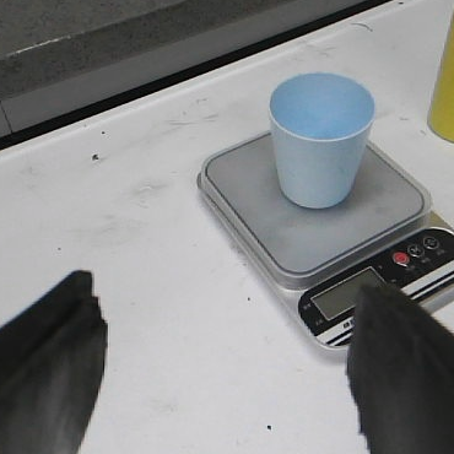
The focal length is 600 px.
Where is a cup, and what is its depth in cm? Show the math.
Position in the image: (320, 111)
Opposite edges: (322, 73), (322, 207)
Span in pixels = 207 − 73 = 134 px
True span ≈ 10.1 cm
Distance from the camera = focal length × true span / span in pixels = 600 × 10.1 / 134 = 45.2 cm
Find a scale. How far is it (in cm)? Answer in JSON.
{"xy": [315, 254], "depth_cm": 43.4}
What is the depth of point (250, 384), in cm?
40.6
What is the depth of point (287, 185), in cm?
45.5
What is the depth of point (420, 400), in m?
0.090
